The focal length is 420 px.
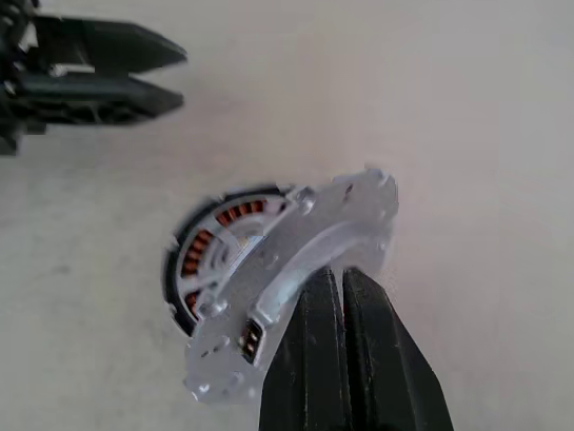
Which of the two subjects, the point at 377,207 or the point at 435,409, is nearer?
the point at 435,409

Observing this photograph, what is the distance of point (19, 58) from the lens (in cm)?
18.9

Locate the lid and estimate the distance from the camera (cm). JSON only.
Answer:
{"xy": [307, 256], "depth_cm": 10.3}

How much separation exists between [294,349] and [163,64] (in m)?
0.202

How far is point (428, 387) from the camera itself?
6.6 cm

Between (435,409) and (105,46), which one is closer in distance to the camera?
(435,409)

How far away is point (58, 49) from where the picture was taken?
0.213 metres

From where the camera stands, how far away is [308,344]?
0.236ft

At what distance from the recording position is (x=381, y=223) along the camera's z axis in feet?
0.384

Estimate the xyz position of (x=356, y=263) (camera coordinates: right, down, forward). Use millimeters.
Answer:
(19, 13, 114)

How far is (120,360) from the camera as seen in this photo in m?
0.212

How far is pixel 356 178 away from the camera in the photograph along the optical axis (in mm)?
106

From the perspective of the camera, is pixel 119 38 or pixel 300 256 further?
pixel 119 38

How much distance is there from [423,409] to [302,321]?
0.025 meters

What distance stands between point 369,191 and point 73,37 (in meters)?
0.186

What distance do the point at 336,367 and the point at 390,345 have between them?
0.011 meters

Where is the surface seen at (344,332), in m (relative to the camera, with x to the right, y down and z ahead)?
(0.011, 0.022, 0.080)

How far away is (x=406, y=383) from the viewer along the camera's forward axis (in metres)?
0.064
